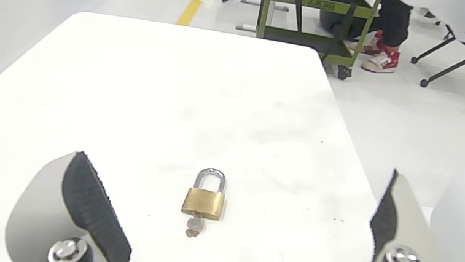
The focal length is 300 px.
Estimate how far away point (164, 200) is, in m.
0.347
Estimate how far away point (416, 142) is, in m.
1.694
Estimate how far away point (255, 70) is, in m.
0.612
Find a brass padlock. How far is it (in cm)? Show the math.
Position in the image: (200, 202)
Edge pixels: (190, 188), (223, 198)
Size in pixels = √((223 - 190)² + (198 - 188)²) = 34 px
Real size ≈ 4.1 cm
Distance = focal length × real size / size in pixels = 300 × 4.1 / 34 = 36.2 cm
